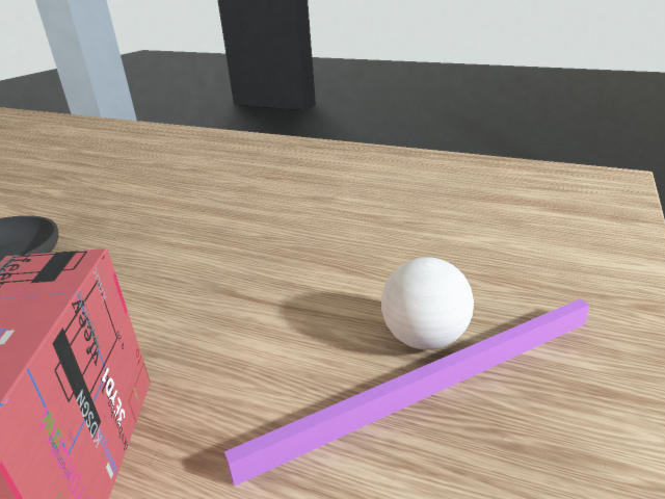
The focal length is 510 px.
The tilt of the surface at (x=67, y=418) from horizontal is 90 degrees.
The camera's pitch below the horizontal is 29 degrees.
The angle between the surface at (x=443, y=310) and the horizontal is 64 degrees.
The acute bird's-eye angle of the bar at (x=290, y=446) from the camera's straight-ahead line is 66 degrees.
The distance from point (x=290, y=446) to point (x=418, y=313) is 102 mm.
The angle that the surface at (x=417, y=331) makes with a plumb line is 1 degree.
